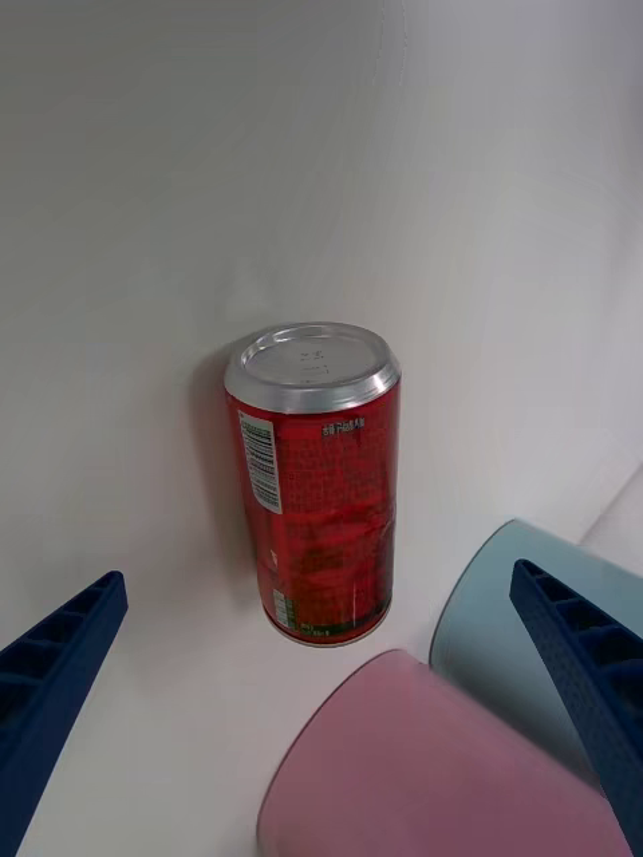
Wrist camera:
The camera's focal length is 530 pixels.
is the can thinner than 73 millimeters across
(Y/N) Y
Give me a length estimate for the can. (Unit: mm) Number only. 110
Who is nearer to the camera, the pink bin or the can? can
